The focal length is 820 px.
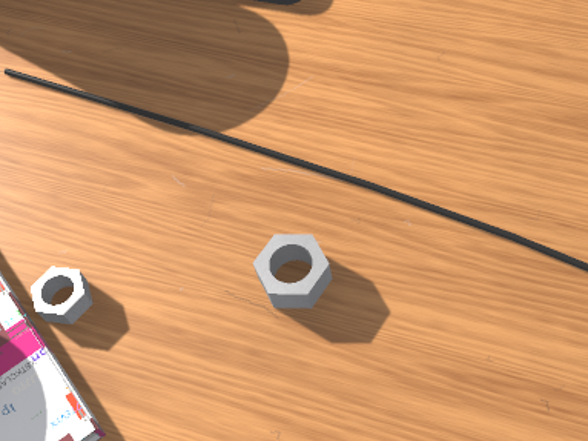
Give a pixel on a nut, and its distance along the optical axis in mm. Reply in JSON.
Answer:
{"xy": [290, 252], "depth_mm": 326}

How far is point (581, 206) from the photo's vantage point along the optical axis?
326 mm

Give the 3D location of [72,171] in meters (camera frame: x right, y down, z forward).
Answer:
(-0.096, -0.021, 0.367)

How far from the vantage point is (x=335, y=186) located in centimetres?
34.6

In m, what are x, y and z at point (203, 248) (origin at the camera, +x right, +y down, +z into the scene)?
(-0.037, 0.011, 0.340)

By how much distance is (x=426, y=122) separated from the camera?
0.357 meters

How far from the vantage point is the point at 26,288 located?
34.1cm

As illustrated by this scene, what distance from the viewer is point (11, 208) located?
362 mm

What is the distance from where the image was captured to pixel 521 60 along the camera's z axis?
1.205 feet

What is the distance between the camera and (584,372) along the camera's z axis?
29.3 centimetres

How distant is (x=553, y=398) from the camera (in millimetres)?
290
